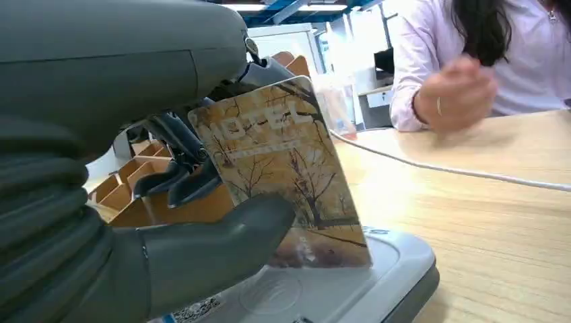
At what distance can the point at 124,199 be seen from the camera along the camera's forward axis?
234 millimetres
